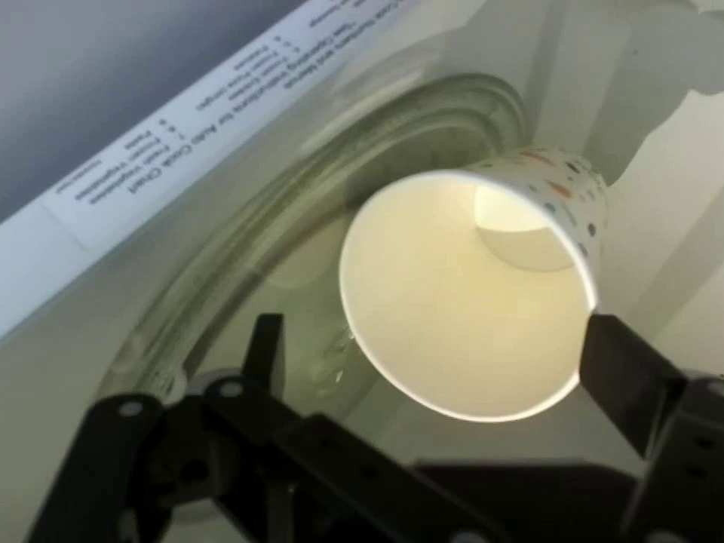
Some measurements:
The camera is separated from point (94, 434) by 9.7 centimeters.
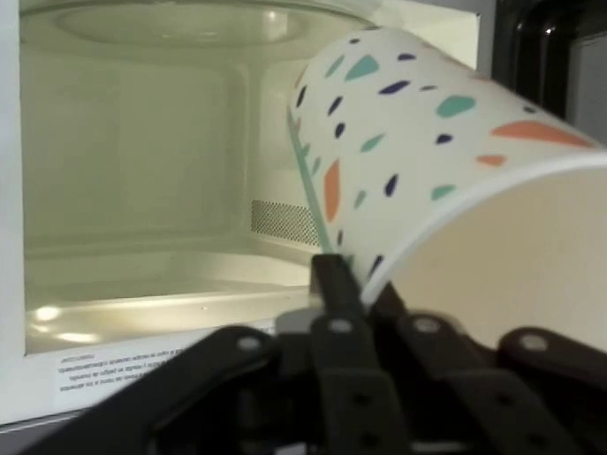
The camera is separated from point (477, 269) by 21.5 centimeters.
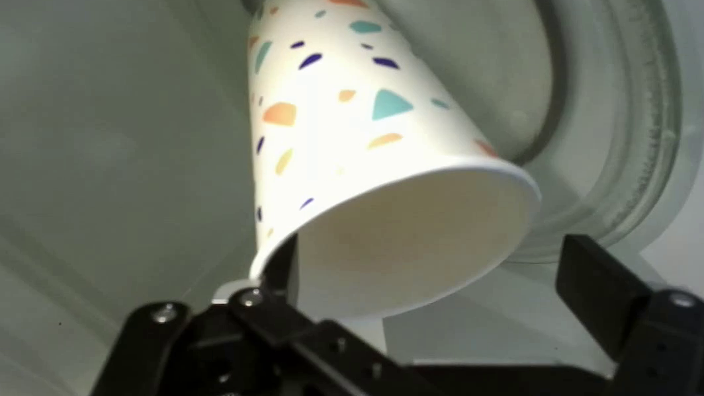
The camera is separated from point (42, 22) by 28.9 centimeters.
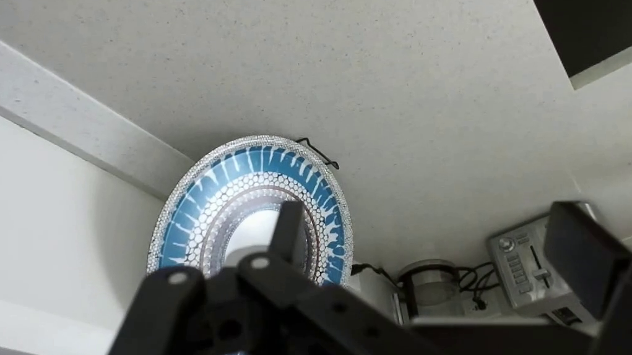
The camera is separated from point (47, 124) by 66.9 centimeters.
